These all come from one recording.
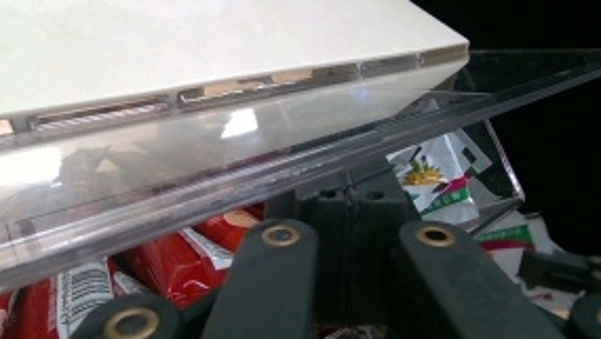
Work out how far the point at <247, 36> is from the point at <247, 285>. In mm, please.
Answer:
140 millimetres
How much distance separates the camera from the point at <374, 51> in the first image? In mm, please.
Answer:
210 millimetres
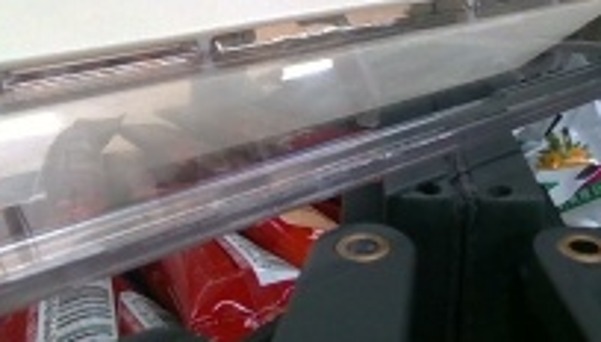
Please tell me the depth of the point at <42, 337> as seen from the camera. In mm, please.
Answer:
105 millimetres
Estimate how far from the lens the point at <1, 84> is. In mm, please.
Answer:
128 millimetres
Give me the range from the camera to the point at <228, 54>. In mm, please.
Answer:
156 millimetres
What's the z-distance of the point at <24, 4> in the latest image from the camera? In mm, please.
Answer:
144 millimetres
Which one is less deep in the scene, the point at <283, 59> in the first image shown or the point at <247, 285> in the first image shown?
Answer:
the point at <247, 285> in the first image shown
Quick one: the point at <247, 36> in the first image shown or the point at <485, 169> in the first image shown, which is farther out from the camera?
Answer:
the point at <485, 169> in the first image shown
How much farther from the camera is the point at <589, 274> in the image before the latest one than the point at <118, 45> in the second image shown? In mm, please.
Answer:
177 millimetres
